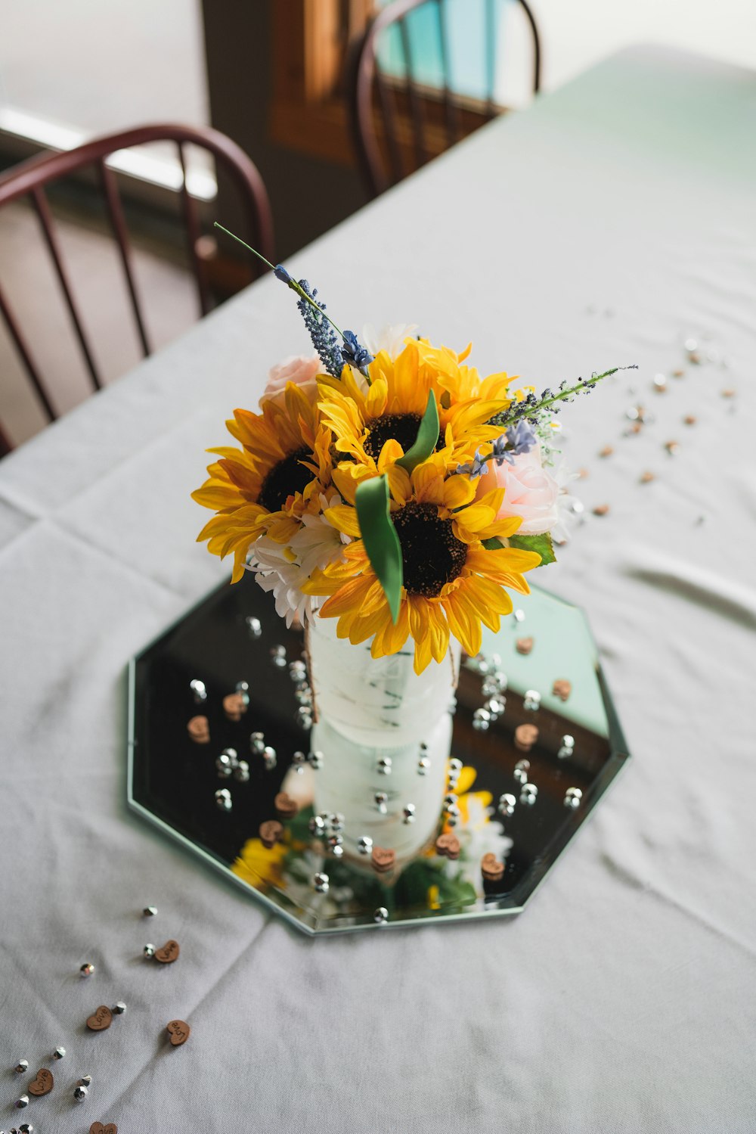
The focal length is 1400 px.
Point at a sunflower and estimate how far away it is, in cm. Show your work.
Location: (427, 565)
Edges: (337, 631), (502, 497)
Apparent size = sqrt((502 - 337)^2 + (631 - 497)^2) = 213 px
Physical size ≈ 10.3 cm
Distance = focal length * physical size / apparent size = 1400 * 10.3 / 213 = 67.7 cm
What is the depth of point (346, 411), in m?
0.678
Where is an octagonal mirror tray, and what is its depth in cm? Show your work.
Location: (271, 701)
Edges: (128, 752), (611, 776)
Apparent size = sqrt((611 - 128)^2 + (776 - 752)^2) = 484 px
Physical size ≈ 30.9 cm
Distance = focal length * physical size / apparent size = 1400 * 30.9 / 484 = 89.4 cm
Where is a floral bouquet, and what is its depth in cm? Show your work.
Location: (390, 488)
Edges: (210, 450), (560, 525)
Apparent size = sqrt((560 - 210)^2 + (525 - 450)^2) = 358 px
Physical size ≈ 17.5 cm
Distance = focal length * physical size / apparent size = 1400 * 17.5 / 358 = 68.4 cm
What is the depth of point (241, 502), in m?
0.709
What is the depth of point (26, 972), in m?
0.787
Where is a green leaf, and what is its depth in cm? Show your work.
Location: (379, 538)
Edges: (369, 481), (395, 619)
Apparent size = sqrt((395 - 369)^2 + (619 - 481)^2) = 140 px
Physical size ≈ 6.2 cm
Distance = focal length * physical size / apparent size = 1400 * 6.2 / 140 = 62.0 cm
